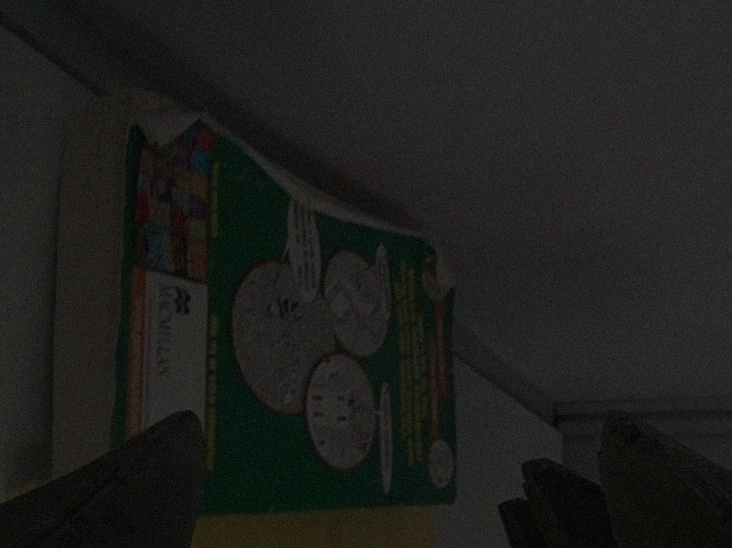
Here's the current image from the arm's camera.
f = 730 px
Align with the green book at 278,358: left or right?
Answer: left
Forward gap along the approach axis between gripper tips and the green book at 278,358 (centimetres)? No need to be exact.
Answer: 8 cm
